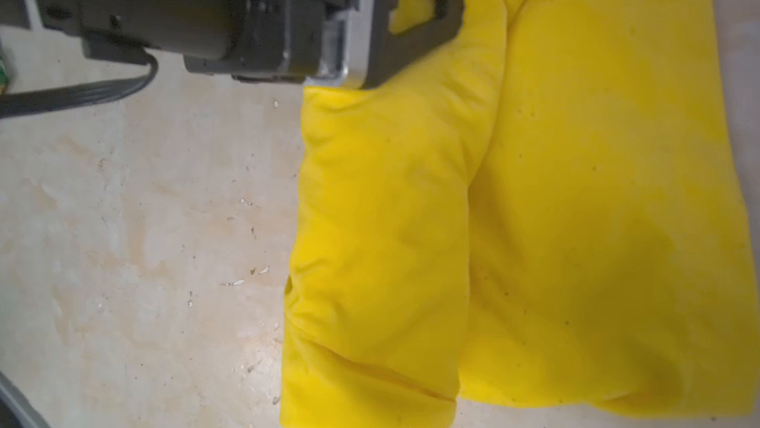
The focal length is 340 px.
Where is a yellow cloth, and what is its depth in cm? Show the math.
Pixel: (379, 236)
Edge pixels: (298, 213), (732, 161)
Apparent size = √((732 - 298)² + (213 - 161)²) = 437 px
Physical size ≈ 19.2 cm
Distance = focal length × physical size / apparent size = 340 × 19.2 / 437 = 14.9 cm
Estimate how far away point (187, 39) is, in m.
0.103
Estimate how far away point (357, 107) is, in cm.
13.6
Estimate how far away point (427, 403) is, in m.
0.135
